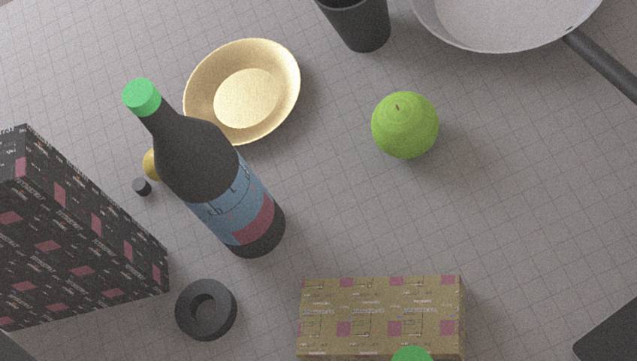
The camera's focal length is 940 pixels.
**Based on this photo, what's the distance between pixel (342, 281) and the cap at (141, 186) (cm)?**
29.9

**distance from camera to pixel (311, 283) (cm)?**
98.9

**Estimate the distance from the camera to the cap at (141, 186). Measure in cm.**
113.3

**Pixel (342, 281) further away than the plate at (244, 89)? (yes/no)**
no

